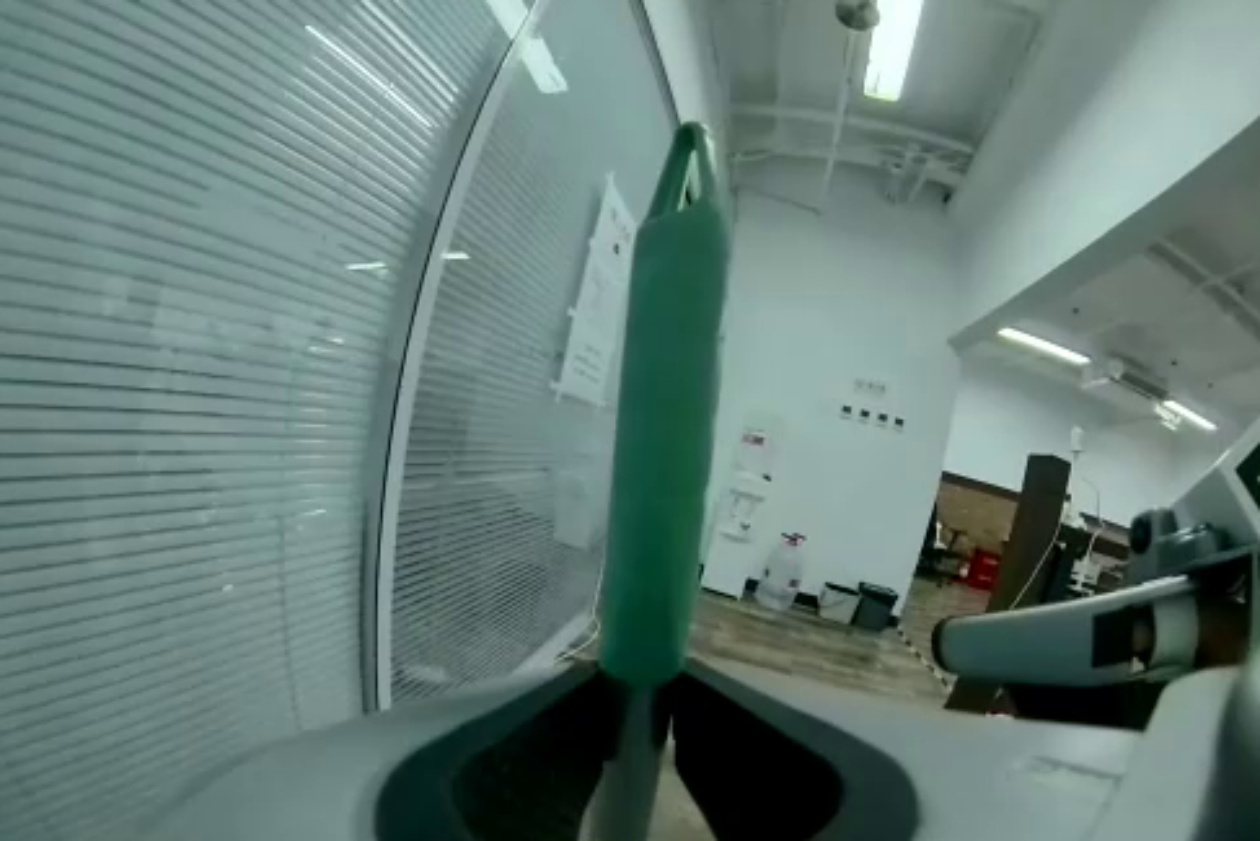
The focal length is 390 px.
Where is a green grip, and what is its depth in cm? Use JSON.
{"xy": [681, 254], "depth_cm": 7.0}
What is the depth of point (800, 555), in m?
2.560
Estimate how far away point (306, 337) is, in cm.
43.0
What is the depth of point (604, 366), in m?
1.332
